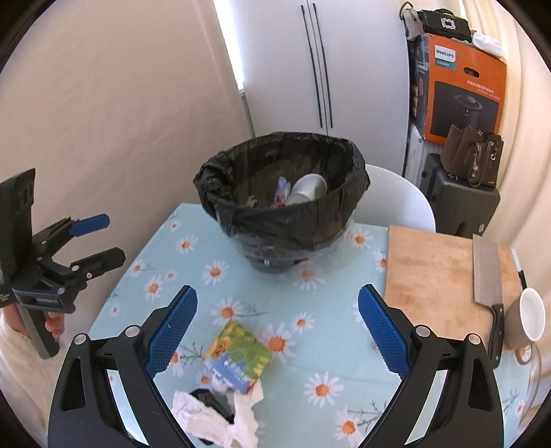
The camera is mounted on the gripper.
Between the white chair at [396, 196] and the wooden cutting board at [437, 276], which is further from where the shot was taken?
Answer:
white chair
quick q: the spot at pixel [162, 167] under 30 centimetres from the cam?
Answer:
no
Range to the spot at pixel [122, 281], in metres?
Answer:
0.440
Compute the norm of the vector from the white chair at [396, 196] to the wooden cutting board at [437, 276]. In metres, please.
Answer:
0.217
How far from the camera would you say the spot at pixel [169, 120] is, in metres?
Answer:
0.561
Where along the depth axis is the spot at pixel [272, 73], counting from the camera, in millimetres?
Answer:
992
